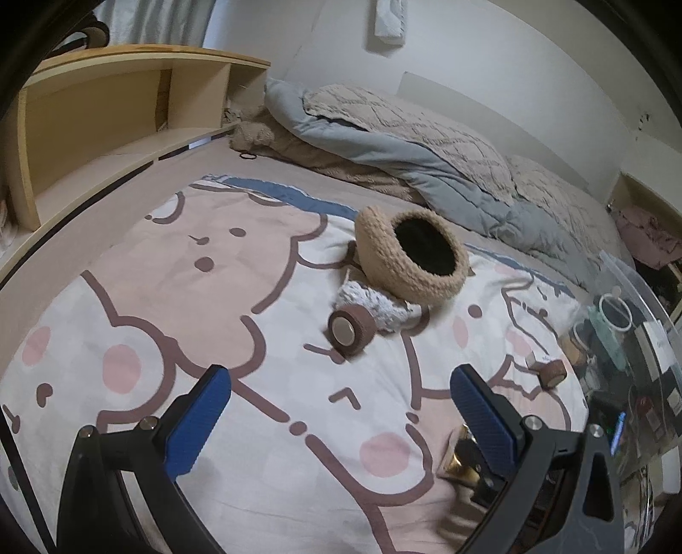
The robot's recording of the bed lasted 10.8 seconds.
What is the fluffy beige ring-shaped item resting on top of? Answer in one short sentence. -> It is resting on a bumpy white fabric item on the bed.
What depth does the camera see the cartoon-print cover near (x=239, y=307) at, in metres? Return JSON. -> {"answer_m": 0.260}
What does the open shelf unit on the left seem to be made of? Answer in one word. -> Wood
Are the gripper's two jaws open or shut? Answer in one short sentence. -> The gripper's jaws are open.
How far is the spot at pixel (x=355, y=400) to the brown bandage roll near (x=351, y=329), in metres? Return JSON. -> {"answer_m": 0.066}
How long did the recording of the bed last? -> 10.8 seconds
